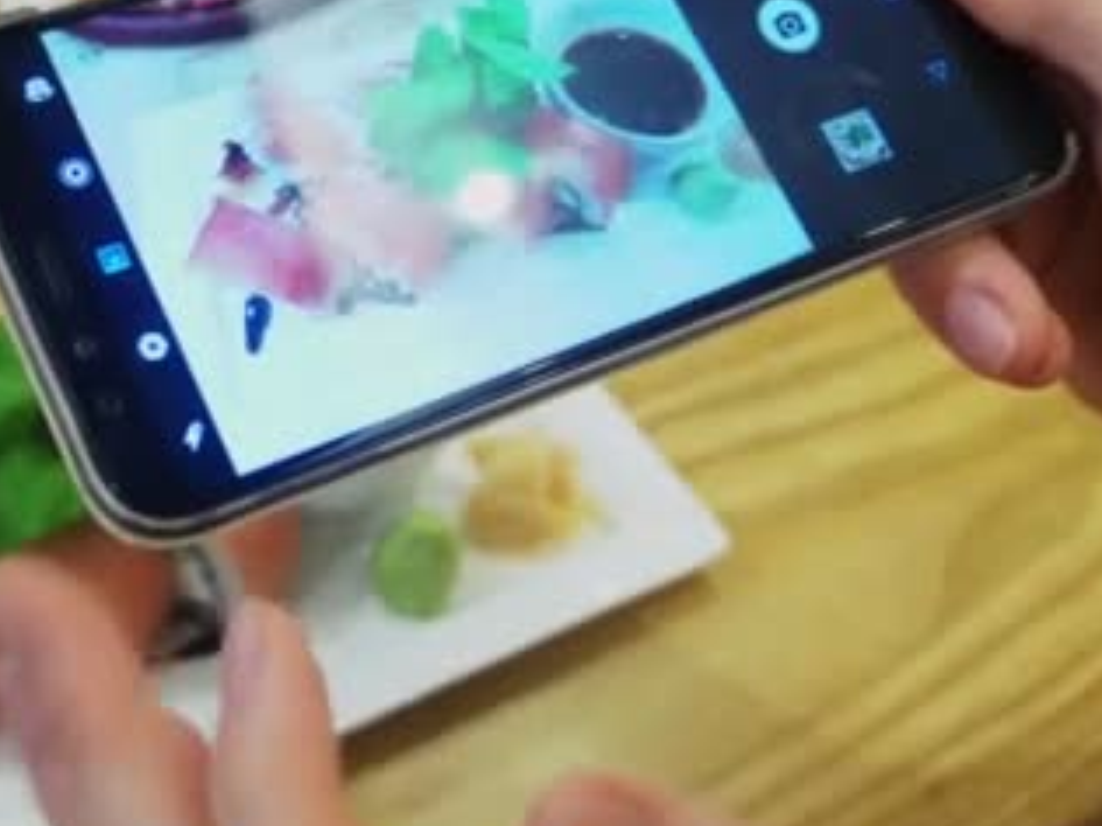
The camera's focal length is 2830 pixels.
depth reading for the smartphone seen at (470,155) - 17.2 inches
